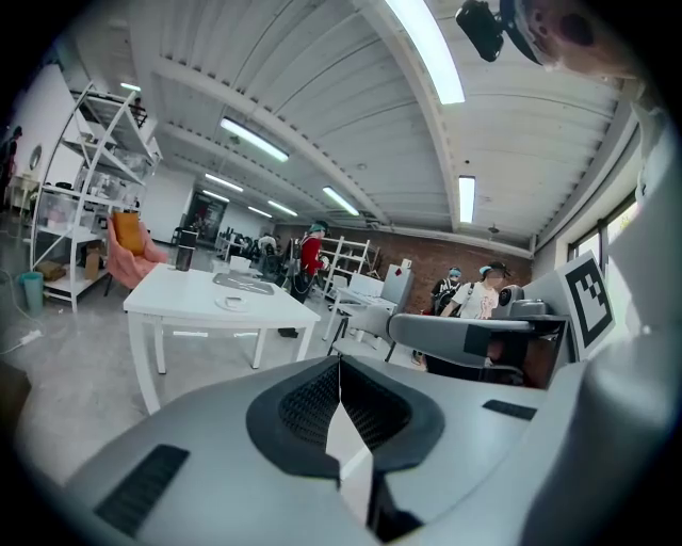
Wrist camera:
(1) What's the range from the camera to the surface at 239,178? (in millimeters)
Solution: about 4081 mm
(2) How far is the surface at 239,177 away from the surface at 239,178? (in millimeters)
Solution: about 69 mm
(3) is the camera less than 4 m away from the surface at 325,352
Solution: yes
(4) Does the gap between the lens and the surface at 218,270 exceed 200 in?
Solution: no
